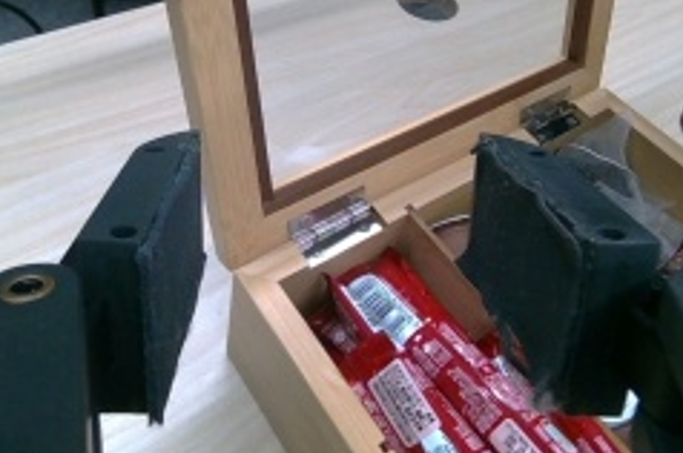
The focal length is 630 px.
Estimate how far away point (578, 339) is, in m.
0.073
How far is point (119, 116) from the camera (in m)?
0.381
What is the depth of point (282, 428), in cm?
25.6
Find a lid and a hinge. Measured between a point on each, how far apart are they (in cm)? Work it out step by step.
Lid: at (331, 113), depth ≈ 24.4 cm
Hinge: at (340, 225), depth ≈ 25.4 cm
Gap across the image ≈ 4.5 cm
Depth gap = 25.4 - 24.4 = 1.0 cm
Total distance = √(gap across the image² + depth gap²) = √(4.5² + 1.0²) = 4.6 cm
